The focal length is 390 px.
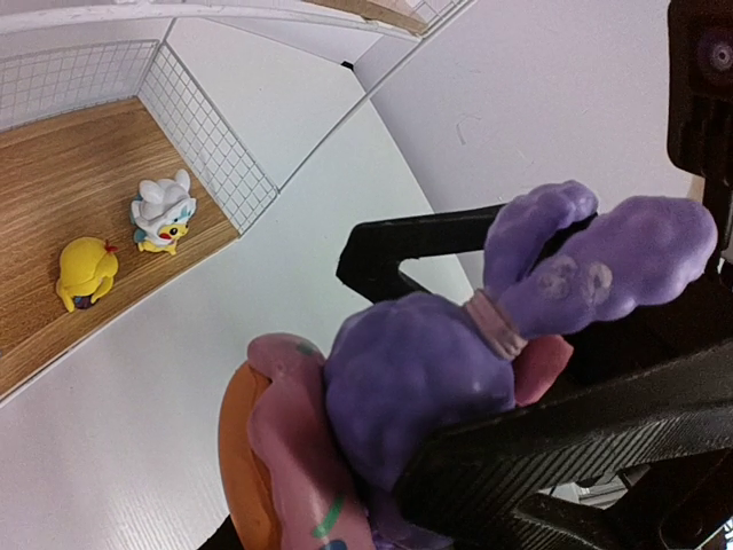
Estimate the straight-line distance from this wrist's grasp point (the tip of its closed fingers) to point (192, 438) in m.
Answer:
0.203

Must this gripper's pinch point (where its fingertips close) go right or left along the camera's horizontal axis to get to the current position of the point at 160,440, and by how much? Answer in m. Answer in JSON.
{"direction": "left", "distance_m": 0.134}

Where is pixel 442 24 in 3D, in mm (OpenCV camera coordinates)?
(53, -149, 202)

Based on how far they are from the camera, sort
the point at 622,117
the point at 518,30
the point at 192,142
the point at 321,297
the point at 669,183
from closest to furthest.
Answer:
the point at 192,142, the point at 321,297, the point at 669,183, the point at 622,117, the point at 518,30

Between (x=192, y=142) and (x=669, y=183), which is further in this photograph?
(x=669, y=183)

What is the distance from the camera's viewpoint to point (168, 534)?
7.73 inches

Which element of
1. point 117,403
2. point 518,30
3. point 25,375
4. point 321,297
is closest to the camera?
point 25,375

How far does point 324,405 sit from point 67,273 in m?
0.207

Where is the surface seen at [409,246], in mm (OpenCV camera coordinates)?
(14, -6, 101)

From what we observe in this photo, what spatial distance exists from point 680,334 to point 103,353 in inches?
11.90

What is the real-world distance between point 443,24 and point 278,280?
10.54 inches

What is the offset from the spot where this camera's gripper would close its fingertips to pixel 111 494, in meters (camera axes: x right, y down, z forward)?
(-0.155, 0.091, 0.093)

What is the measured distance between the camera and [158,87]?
319mm

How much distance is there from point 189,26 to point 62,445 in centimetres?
55.1

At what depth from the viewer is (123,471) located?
0.199 meters

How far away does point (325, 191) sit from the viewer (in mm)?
493

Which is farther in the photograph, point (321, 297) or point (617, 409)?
point (321, 297)

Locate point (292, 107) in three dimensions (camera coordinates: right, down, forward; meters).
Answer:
(-0.094, -0.241, 0.543)

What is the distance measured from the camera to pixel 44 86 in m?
0.220

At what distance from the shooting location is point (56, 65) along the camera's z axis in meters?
0.214

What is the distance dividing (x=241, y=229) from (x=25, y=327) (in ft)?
0.689

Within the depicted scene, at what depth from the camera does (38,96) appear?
0.223 m

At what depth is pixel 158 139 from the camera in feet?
1.083

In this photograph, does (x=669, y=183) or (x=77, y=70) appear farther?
(x=669, y=183)

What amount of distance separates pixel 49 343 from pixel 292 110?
0.455 m

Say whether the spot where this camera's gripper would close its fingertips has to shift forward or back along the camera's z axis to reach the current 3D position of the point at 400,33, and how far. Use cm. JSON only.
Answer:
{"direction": "forward", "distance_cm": 9.0}

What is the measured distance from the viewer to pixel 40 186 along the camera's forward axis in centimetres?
22.7
